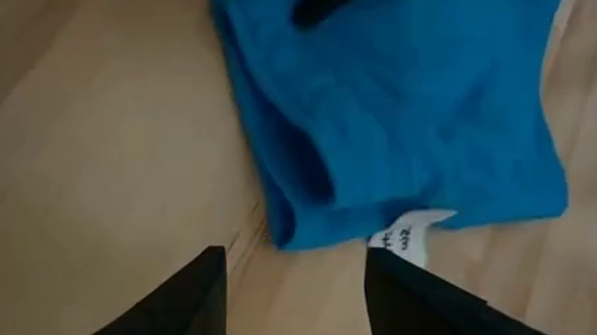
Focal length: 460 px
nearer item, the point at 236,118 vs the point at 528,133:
the point at 236,118
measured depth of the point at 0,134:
15.6 centimetres
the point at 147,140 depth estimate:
18.4 centimetres
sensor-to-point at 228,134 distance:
20.3 centimetres
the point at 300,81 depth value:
20.7 centimetres
